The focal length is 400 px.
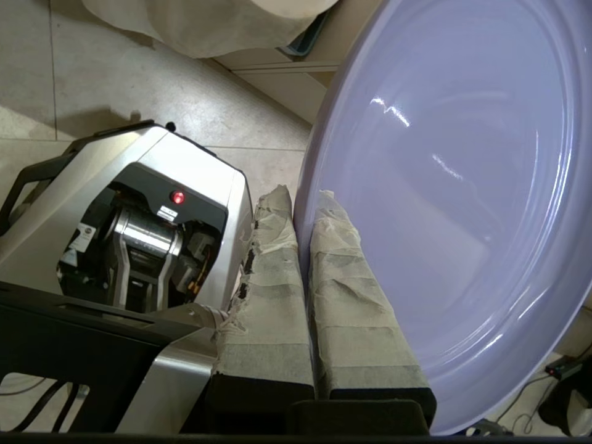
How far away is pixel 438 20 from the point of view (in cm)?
15.0

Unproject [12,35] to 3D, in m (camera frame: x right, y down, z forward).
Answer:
(-0.615, -0.405, 0.825)

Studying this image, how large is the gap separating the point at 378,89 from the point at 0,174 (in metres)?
1.033

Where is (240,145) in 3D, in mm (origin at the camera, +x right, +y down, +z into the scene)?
(-161, -220, 1158)

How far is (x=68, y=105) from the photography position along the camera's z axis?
36.16 inches

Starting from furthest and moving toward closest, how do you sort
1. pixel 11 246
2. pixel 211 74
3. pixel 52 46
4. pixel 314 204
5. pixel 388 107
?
pixel 211 74 → pixel 52 46 → pixel 11 246 → pixel 388 107 → pixel 314 204

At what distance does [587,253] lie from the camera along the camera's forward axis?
0.629 feet

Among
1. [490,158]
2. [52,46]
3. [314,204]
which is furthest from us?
[52,46]

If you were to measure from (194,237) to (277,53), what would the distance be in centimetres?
44.8

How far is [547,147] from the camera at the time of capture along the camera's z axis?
191mm

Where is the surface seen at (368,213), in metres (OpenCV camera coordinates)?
(0.029, -0.003, 0.163)

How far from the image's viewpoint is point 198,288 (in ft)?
2.987

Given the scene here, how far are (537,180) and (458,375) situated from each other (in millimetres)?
97

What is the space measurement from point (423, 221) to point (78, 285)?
85.5cm

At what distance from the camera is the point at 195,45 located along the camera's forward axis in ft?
2.445

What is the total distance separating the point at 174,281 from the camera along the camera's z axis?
91.4 cm

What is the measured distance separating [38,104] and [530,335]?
1043 millimetres

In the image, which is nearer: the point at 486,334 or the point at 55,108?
the point at 486,334

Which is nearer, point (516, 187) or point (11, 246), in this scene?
point (516, 187)

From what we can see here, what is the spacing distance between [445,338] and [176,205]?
76.3 cm

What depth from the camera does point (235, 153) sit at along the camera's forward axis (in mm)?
1160

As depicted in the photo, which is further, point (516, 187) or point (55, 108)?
point (55, 108)

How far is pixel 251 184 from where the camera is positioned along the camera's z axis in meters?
1.216
